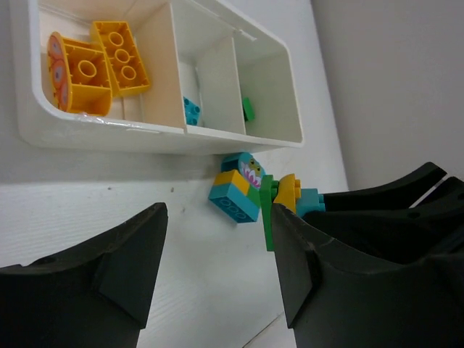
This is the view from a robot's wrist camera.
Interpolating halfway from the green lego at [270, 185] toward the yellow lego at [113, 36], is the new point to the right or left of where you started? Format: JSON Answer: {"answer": "left"}
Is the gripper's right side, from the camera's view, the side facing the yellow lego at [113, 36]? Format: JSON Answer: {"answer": "no"}
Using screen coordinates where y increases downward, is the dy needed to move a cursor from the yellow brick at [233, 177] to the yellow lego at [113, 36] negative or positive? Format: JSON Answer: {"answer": "negative"}
